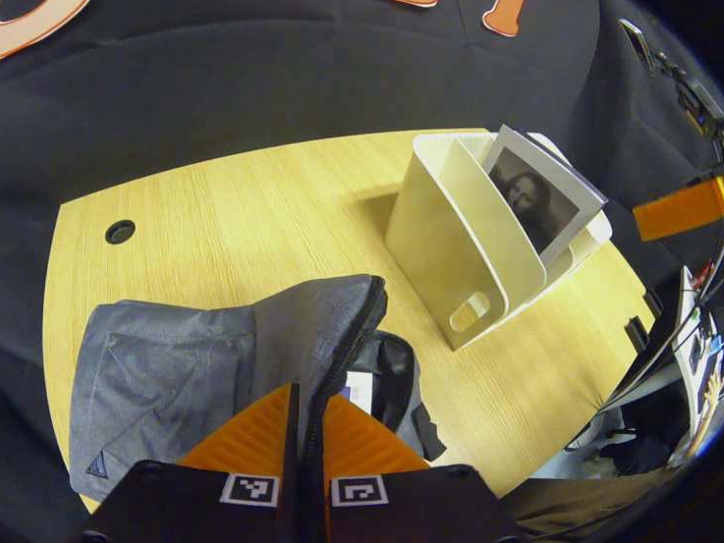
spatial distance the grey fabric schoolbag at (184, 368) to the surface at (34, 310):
60.0 centimeters.
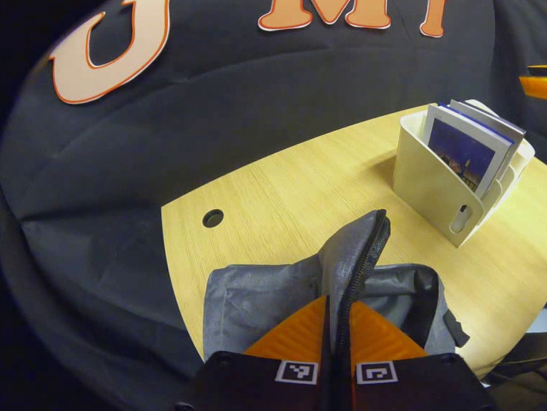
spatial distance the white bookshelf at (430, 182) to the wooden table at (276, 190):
35.0 centimeters.
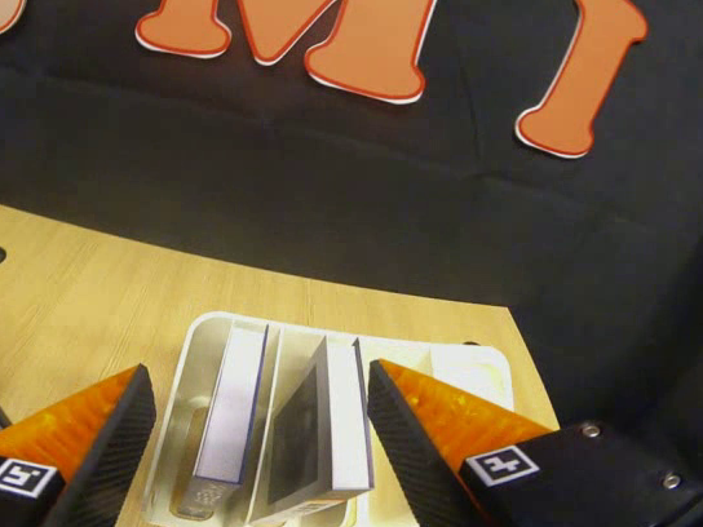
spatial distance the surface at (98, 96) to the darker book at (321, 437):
54.1 centimeters.
